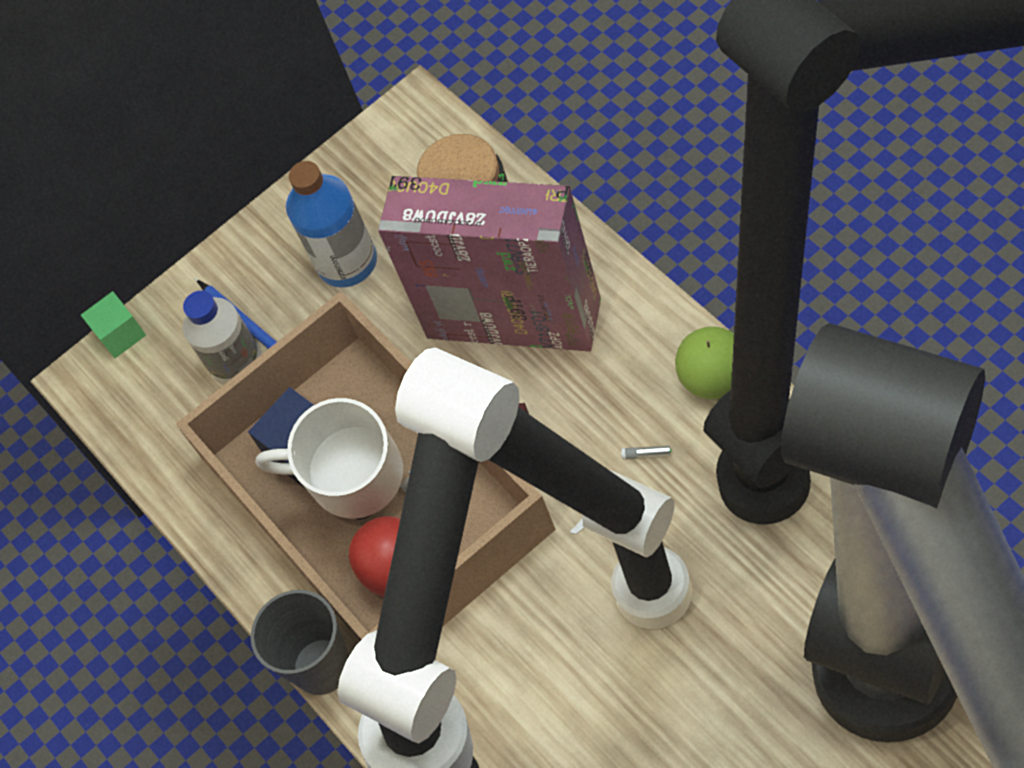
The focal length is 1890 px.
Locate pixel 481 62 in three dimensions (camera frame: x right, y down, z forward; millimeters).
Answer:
(-47, -494, 2909)

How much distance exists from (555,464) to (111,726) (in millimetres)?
1404

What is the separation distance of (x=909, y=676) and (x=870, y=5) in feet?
1.732

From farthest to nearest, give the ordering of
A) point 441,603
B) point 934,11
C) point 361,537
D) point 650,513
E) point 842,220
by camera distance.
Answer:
point 842,220
point 361,537
point 650,513
point 934,11
point 441,603

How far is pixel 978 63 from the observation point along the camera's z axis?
2742 mm

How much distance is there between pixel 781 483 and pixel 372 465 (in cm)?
36.8

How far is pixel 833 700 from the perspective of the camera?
157.0 centimetres

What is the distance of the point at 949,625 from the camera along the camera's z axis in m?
1.199

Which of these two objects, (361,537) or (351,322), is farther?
(351,322)

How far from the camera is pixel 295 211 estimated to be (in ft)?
5.898

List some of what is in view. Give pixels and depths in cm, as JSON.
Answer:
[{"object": "battery", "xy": [646, 452], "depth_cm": 173.5}, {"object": "bottle", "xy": [218, 335], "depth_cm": 179.0}]

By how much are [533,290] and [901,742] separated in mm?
510

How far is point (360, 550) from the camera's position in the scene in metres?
1.674

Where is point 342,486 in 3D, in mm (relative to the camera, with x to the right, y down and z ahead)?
(-154, 93, 1718)

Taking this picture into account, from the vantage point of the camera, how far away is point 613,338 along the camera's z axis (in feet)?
5.934

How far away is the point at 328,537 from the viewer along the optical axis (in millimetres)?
1762

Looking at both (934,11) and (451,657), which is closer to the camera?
(934,11)

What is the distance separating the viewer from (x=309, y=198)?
1782 millimetres
